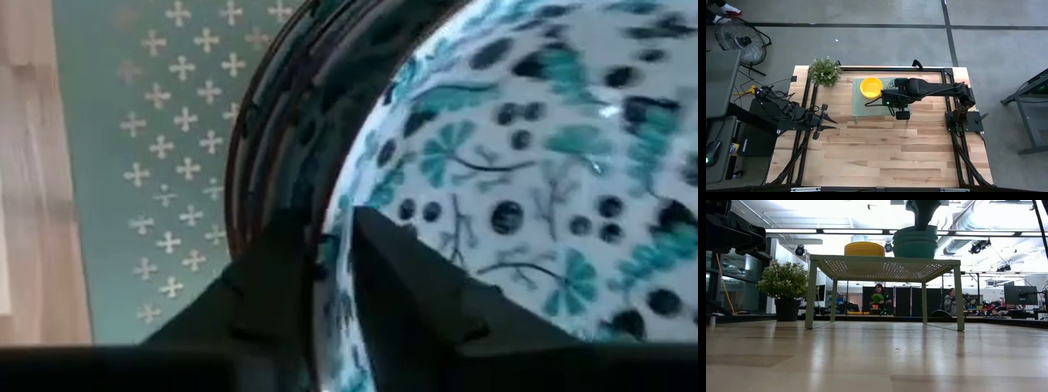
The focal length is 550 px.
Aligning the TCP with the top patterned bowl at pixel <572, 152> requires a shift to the right.
